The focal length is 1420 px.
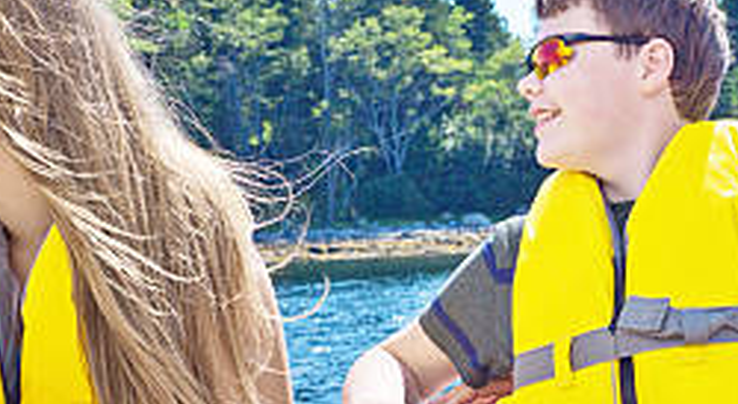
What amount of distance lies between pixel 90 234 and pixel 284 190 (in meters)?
0.47

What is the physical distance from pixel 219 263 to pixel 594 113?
66cm

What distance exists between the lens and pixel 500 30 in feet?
252

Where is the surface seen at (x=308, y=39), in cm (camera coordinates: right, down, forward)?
(-289, -781, 6829)

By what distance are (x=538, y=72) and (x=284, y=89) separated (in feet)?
210

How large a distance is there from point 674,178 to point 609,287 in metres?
0.20

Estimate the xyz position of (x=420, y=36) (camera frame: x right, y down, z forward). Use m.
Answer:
(2.49, -7.95, 68.02)

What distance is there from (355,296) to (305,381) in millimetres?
15405

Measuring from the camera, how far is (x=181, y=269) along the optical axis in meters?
2.26

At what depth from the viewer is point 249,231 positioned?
2.33 metres

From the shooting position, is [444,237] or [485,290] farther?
[444,237]

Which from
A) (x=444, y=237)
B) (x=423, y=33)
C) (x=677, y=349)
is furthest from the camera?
(x=423, y=33)

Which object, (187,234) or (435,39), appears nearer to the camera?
(187,234)

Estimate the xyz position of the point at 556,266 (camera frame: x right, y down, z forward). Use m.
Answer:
(0.30, 0.10, 2.26)

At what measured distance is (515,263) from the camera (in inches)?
93.6

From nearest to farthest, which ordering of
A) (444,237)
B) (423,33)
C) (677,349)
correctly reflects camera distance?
(677,349), (444,237), (423,33)

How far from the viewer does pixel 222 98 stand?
210 ft

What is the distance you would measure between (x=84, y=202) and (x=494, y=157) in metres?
59.5

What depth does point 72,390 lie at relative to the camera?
2.25 meters

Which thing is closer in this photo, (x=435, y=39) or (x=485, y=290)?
(x=485, y=290)

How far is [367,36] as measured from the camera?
66869 millimetres

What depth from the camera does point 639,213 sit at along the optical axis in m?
2.24

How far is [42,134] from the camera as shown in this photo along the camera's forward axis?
2.27 meters
